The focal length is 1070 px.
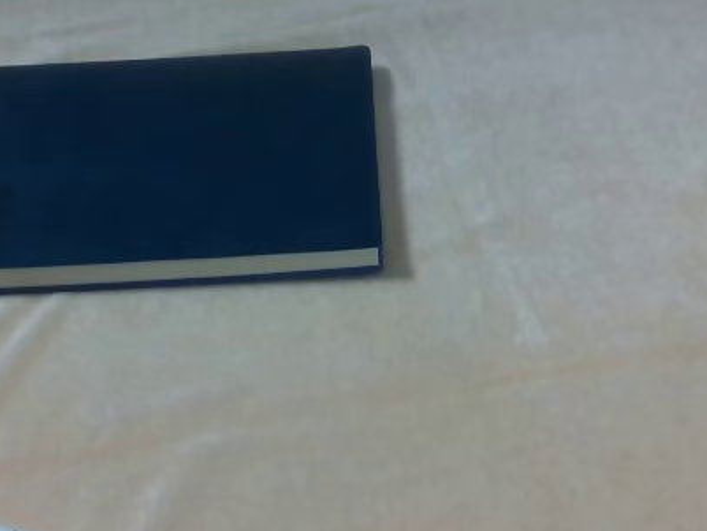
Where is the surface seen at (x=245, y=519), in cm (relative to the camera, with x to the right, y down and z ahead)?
(-4.1, 9.6, 40.3)

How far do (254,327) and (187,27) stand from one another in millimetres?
241

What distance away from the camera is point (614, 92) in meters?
0.57

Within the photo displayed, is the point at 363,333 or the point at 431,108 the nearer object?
the point at 363,333

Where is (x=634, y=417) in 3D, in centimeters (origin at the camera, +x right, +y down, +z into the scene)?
(10.9, 6.0, 43.0)

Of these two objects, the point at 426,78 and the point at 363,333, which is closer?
the point at 363,333

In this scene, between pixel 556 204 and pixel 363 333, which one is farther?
pixel 556 204

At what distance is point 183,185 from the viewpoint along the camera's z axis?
51.0cm

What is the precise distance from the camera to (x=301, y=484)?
41.4 centimetres

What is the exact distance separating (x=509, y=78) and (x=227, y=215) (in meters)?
0.18

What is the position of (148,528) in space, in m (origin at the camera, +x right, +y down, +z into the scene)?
(-0.077, 0.099, 0.402)

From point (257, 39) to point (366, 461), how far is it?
29.5 centimetres

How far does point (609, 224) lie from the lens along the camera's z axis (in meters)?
0.51

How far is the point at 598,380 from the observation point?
0.44 metres

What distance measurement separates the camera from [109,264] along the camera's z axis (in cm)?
47.7

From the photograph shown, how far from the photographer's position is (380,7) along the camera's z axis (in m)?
0.64

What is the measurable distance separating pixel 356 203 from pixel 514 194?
8.0 cm

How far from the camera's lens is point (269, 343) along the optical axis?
46.2cm

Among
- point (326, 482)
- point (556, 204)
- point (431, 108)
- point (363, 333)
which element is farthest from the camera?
point (431, 108)

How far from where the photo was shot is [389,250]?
1.638ft

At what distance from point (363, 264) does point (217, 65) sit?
164 millimetres

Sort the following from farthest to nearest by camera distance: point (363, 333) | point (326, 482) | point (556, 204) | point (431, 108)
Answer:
point (431, 108) → point (556, 204) → point (363, 333) → point (326, 482)

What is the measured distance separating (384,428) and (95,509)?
0.12 meters
